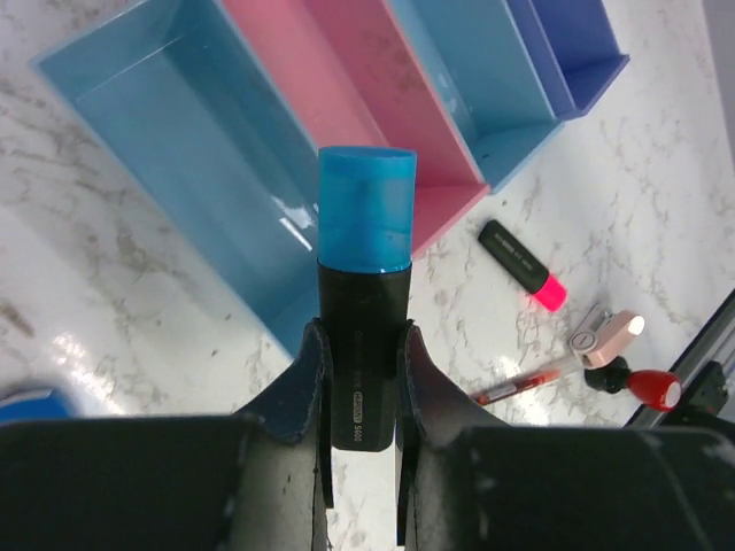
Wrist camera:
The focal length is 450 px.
pixel (714, 307) observed depth	56.4 cm.
pixel (547, 423) depth value	43.2 cm.
pixel (405, 370) to pixel (547, 423) dist	38.6 cm.
shallower of pixel (405, 370) and pixel (209, 66)	Pixel (405, 370).
